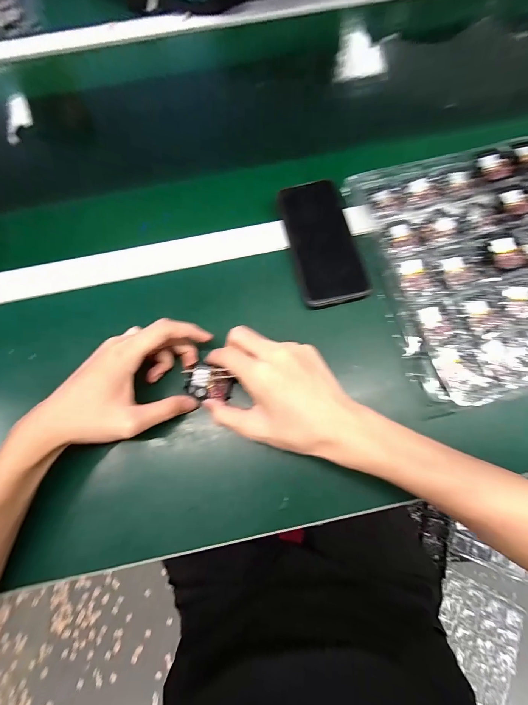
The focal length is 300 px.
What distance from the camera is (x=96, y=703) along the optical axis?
0.846 metres

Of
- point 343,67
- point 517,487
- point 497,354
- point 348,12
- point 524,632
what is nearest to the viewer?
point 517,487

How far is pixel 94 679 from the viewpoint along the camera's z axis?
86.2 cm

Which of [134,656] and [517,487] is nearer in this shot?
[517,487]

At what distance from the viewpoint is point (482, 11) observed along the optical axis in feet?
1.970

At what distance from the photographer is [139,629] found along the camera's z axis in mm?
890

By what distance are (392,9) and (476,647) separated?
5.057ft

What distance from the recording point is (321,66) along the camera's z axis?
2.266ft

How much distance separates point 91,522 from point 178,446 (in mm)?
108

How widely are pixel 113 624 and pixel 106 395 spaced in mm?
1059

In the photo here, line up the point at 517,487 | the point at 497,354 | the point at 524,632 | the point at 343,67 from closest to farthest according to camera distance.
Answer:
the point at 517,487 < the point at 497,354 < the point at 343,67 < the point at 524,632

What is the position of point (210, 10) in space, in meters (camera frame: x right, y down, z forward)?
(-0.091, -0.571, 0.512)

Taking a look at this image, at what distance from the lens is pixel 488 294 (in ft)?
1.083

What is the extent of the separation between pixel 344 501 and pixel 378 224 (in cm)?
31.6

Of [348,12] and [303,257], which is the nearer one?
[303,257]

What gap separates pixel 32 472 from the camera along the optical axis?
10.34 inches

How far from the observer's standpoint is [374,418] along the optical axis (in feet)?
0.874

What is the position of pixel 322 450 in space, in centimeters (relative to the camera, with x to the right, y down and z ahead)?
(4.9, 8.4, 25.8)

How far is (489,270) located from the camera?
332 mm

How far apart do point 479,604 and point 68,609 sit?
47.29 inches

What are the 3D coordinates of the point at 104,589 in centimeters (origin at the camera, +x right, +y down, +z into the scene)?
(-49.2, 73.3, 93.5)

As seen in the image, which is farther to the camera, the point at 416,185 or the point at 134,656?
the point at 134,656

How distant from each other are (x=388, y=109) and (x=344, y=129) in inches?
4.18
